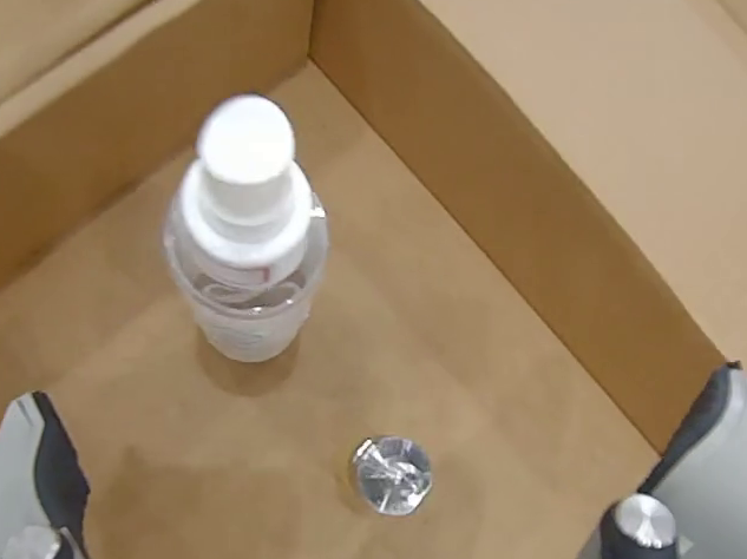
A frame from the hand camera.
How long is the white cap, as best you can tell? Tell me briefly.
Somewhere around 2.2 centimeters.
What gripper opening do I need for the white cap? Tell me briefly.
It measures about 1.5 centimeters.
